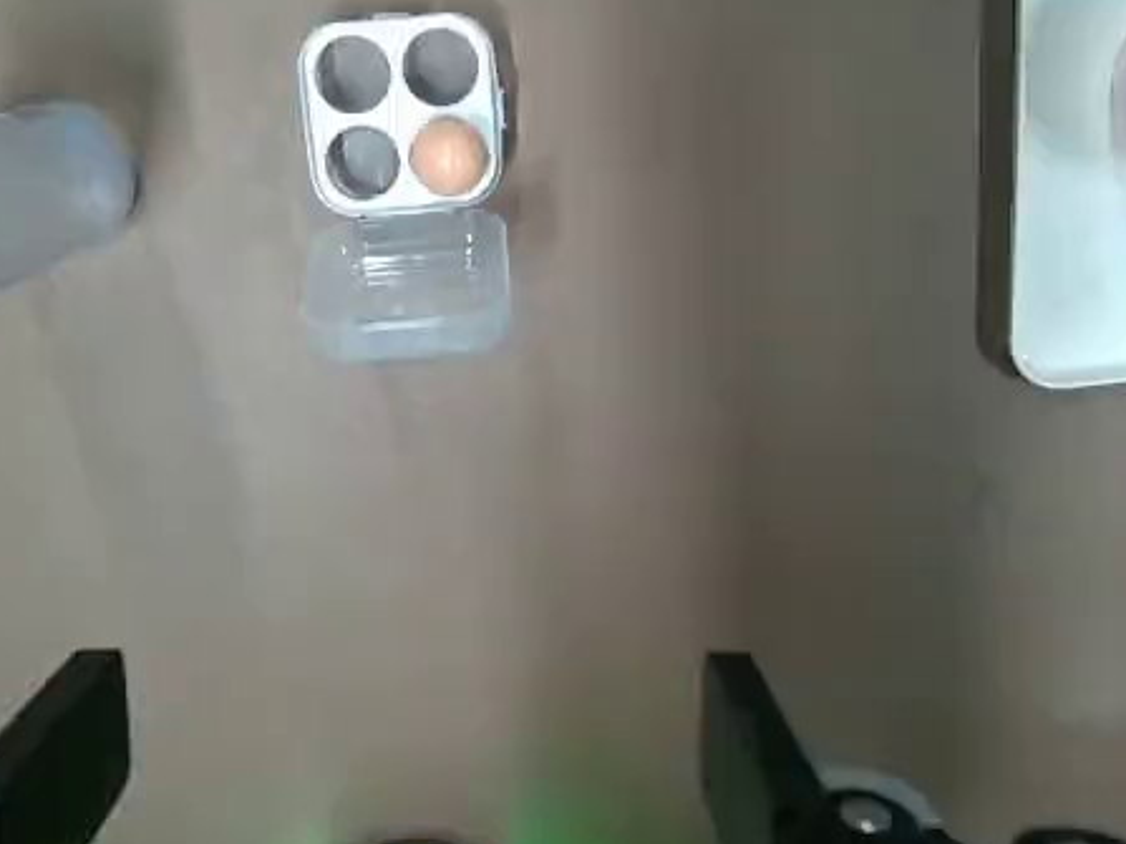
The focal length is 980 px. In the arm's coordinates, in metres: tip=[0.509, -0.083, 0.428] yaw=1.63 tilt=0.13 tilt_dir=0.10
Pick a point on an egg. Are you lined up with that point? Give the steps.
Egg: at (449, 157)
Spot straight below the gripper: (463, 268)
Error right in the picture ≈ -0.007 m
Error up in the picture ≈ 0.053 m
Picture right, in the arm's axes = (cos(yaw), sin(yaw)) = (cos(1.63), sin(1.63)) = (-0.059, 0.998)
Picture up, in the arm's axes = (-sin(yaw), cos(yaw)) = (-0.998, -0.059)
Move = error right × picture right + error up × picture up = -0.007 × (-0.059, 0.998) + 0.053 × (-0.998, -0.059) = (-0.052, -0.010) m
Goal = tip + move = (0.509, -0.083) + (-0.052, -0.010) = (0.457, -0.093) m
Length of the move = √((-0.052)² + (-0.010)²) = 0.053 m
Lined up (within 0.02 m)? 0.053 ≥ 0.02, so no
